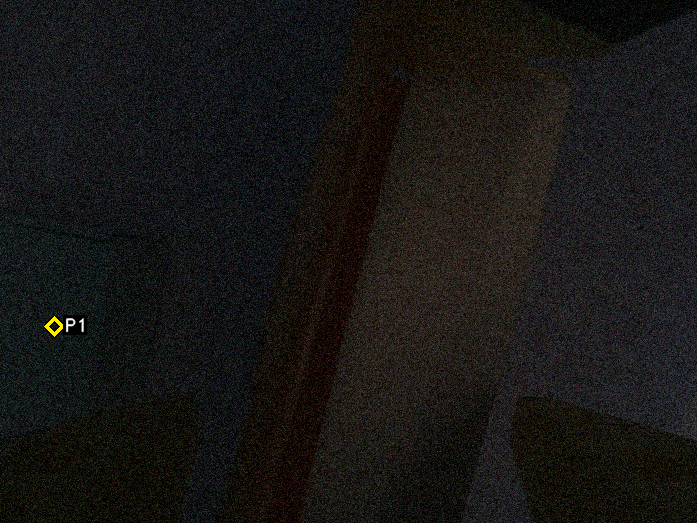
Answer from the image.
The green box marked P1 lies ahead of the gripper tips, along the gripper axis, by 0.110 m.
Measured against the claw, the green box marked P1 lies left.
